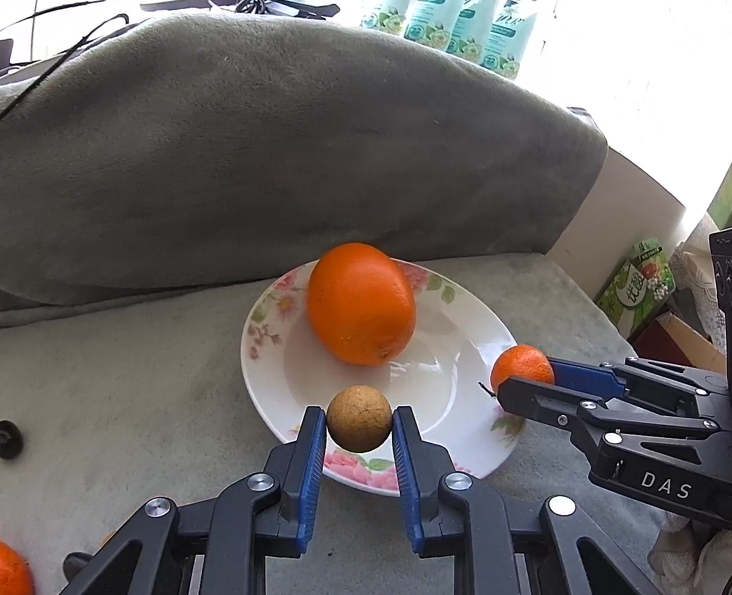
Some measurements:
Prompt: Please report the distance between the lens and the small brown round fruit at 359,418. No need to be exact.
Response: Approximately 11cm

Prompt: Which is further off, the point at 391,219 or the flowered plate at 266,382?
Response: The point at 391,219

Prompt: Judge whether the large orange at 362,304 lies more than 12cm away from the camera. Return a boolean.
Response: True

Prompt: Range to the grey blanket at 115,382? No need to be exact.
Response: Approximately 17cm

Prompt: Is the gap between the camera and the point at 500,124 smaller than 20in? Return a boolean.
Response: True

